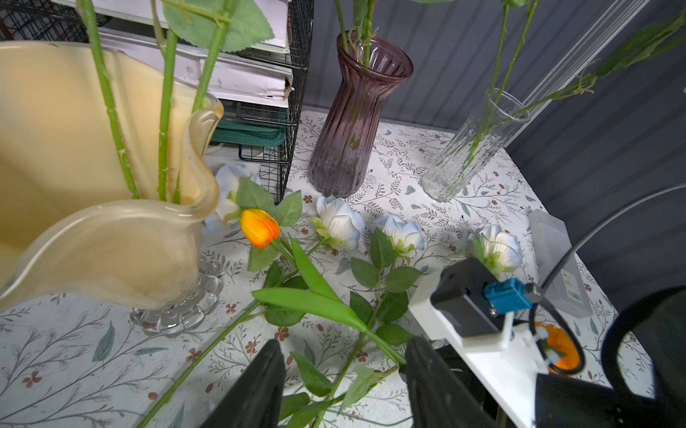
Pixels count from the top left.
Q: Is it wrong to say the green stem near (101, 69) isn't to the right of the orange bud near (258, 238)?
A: no
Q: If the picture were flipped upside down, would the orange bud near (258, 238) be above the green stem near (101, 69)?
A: yes
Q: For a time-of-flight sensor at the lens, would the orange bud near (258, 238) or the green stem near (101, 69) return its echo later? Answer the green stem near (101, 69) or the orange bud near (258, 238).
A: the orange bud
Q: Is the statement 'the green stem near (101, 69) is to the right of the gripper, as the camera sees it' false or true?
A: false
